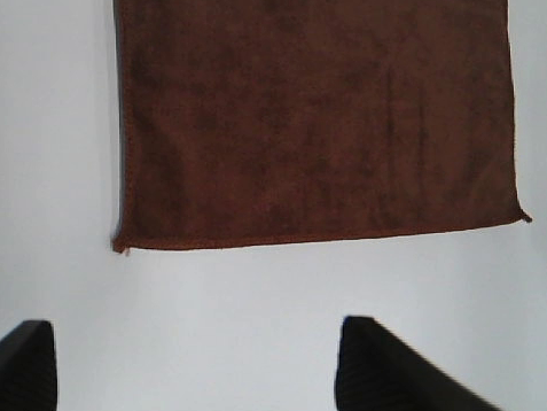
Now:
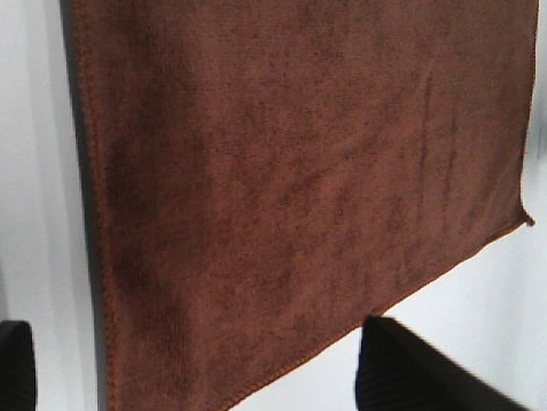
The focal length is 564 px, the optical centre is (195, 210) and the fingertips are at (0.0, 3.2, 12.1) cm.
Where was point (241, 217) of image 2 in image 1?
[224, 116]
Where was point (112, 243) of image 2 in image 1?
[134, 101]
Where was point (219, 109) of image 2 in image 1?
[207, 44]
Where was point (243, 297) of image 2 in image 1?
[225, 171]
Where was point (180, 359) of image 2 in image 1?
[177, 191]
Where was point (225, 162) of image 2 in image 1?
[211, 77]
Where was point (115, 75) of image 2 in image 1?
[139, 8]
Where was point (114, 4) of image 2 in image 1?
out of view
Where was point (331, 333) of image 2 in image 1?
[306, 232]
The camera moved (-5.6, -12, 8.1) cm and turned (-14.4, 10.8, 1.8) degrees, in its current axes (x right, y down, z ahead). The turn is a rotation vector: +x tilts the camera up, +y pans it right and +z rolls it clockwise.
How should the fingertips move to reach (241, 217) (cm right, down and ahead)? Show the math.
In image 1: (224, 116)
Lens distortion: small
Without the rotation = (224, 116) rotated by (14.4, -10.8, -1.8) degrees = (109, -41)
Shift in y = -41 - 217 = -258 px
Pixels from centre = -41 - 210 = -251 px
Depth = (focal length * move down - pixels from centre * move ahead) / shift = (564 * (-12) - (-251) * 8.1) / (-258) = (-6768 - (-2033.1)) / (-258) = -4734.9 / (-258) = 18.4 cm
Right of the camera = (x - centre x) * depth / focal length = (241 - 195) * 18.4 / 564 = 1.5 cm
Down from the camera = (y - centre y) * depth / focal length = (217 - 210) * 18.4 / 564 = 0.2 cm
Offset = (right, down, depth) - fingertips = (1.5, 0.2, 18.4) - (0.0, 3.2, 12.1) = (1.5, -3.0, 6.3) cm
Between the fingers? no
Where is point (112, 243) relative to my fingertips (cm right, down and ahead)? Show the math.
In image 1: (134, 101)
Lens distortion: small
Without the rotation = (134, 101) rotated by (14.4, -10.8, -1.8) degrees = (5, -62)
Shift in y = -62 - 243 = -305 px
Pixels from centre = -62 - 210 = -272 px
Depth = (focal length * move down - pixels from centre * move ahead) / shift = (564 * (-12) - (-272) * 8.1) / (-305) = (-6768 - (-2203.2)) / (-305) = -4564.8 / (-305) = 15.0 cm
Right of the camera = (x - centre x) * depth / focal length = (112 - 195) * 15.0 / 564 = -2.2 cm
Down from the camera = (y - centre y) * depth / focal length = (243 - 210) * 15.0 / 564 = 0.9 cm
Offset = (right, down, depth) - fingertips = (-2.2, 0.9, 15.0) - (0.0, 3.2, 12.1) = (-2.2, -2.3, 2.9) cm
Between the fingers? no
